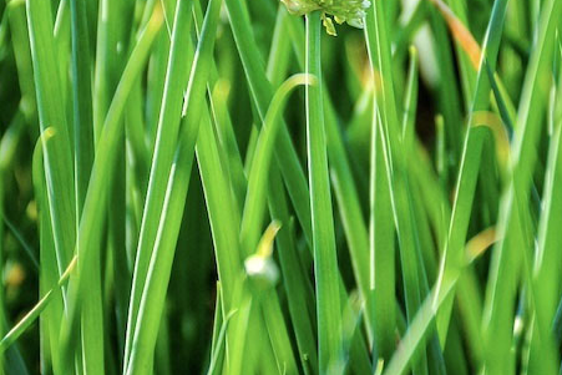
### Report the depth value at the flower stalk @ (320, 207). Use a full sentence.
Looking through the camera, the flower stalk @ (320, 207) is about 432 millimetres away.

